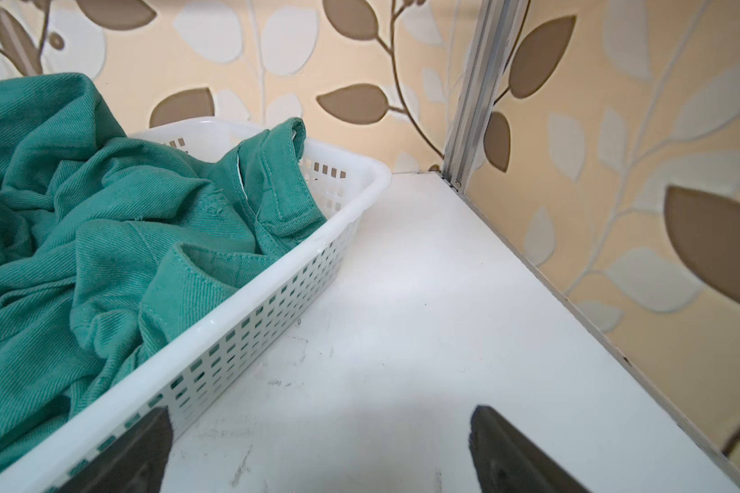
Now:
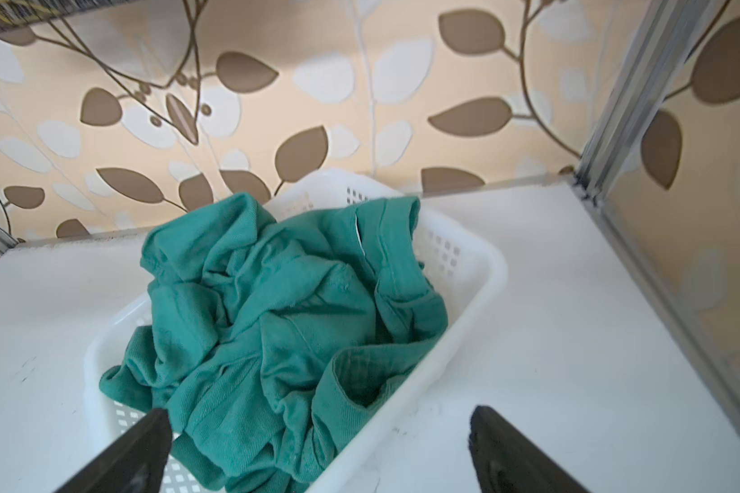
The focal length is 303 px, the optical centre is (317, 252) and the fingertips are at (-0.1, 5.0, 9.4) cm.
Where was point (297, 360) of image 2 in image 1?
[134, 280]
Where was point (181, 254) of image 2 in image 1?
out of view
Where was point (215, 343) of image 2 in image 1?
out of view
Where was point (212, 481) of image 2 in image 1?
out of view
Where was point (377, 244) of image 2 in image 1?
[258, 165]
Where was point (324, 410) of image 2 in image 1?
[157, 294]
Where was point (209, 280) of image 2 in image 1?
[12, 197]
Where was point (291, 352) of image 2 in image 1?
[125, 266]
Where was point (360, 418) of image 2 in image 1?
[210, 291]
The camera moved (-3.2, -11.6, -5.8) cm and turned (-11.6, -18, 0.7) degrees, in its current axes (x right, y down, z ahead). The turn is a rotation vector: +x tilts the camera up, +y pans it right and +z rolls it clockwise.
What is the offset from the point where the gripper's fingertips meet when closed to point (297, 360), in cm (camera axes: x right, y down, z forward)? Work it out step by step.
In image 1: (134, 280)
Lens distortion: small
Without the rotation = (134, 280) rotated by (11.6, 18, -0.7) degrees = (246, 220)
Shift in y = 220 - 360 = -140 px
Pixels from centre = 220 - 252 = -32 px
Depth = (focal length * move down - pixels from centre * move ahead) / shift = (303 * (-11.6) - (-32) * (-5.8)) / (-140) = (-3514.8 - 185.6) / (-140) = -3700.4 / (-140) = 26.4 cm
Right of the camera: about -1.8 cm
Down from the camera: about 8.9 cm
Offset = (right, down, depth) - fingertips = (-1.8, 8.9, 26.4) - (-0.1, 5.0, 9.4) = (-1.7, 3.9, 17.0) cm
Between the fingers? no
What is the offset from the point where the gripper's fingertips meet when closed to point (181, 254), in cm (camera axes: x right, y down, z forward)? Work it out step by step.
In image 1: out of view, so can't triangulate
Depth by eye: about 31.2 cm
Right of the camera = (x - centre x) * depth / focal length = (181 - 317) * 31.2 / 303 = -14.0 cm
Down from the camera = (y - centre y) * depth / focal length = (254 - 252) * 31.2 / 303 = 0.2 cm
Offset = (right, down, depth) - fingertips = (-14.0, 0.2, 31.2) - (-0.1, 5.0, 9.4) = (-13.9, -4.8, 21.8) cm
Between the fingers? no
